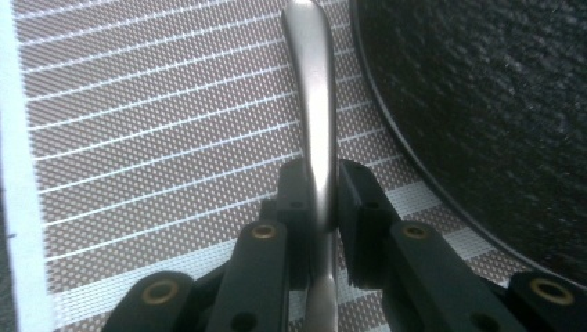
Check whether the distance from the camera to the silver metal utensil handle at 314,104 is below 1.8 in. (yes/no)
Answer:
no
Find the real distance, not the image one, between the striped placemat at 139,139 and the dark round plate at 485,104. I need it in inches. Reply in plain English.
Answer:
They're about 5.4 in apart.
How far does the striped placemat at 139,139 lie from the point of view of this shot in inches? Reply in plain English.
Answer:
Maybe 4.7 in.
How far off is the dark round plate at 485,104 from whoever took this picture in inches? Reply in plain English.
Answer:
About 4.6 in.
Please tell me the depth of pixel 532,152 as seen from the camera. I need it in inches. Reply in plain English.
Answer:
Around 4.4 in.
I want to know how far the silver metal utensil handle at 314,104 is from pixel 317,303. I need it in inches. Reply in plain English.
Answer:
I'd say 2.4 in.
